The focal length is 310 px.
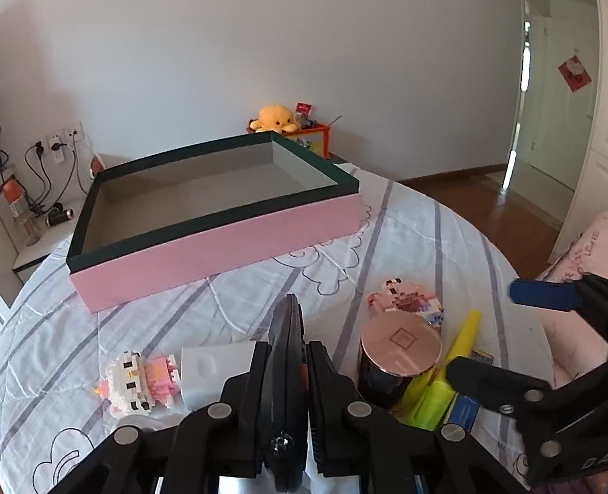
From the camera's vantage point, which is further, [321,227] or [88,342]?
[321,227]

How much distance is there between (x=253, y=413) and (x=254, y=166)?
445 mm

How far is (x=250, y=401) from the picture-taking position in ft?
0.256

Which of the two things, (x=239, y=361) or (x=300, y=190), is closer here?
(x=239, y=361)

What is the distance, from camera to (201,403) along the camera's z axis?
15.7cm

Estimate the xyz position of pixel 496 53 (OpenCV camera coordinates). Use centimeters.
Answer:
(168.7, -170.5, 186.8)

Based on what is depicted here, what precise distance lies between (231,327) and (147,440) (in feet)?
0.543

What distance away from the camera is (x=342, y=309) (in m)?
0.240

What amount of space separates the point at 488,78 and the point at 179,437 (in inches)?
114.62

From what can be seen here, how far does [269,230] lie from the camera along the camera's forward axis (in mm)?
275

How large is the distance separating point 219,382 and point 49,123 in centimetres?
136.0

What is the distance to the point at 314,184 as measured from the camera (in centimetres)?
38.3

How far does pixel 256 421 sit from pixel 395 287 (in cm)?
18.0

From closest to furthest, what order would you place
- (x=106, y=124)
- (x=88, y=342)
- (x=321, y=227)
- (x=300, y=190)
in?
1. (x=88, y=342)
2. (x=321, y=227)
3. (x=300, y=190)
4. (x=106, y=124)

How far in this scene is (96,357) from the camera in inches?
7.48

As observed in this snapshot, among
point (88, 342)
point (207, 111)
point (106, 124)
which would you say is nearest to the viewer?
point (88, 342)

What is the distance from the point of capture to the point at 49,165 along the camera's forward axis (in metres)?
0.936

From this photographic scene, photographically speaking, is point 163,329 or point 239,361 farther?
point 163,329

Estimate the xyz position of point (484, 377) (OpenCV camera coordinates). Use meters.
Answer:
(0.082, 0.056, 0.111)

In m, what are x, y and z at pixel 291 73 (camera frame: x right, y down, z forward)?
(-0.049, -0.844, 1.317)

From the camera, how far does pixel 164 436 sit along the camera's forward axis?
0.210 feet

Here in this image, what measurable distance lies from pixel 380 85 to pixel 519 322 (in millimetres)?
1717

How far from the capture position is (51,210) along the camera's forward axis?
950mm
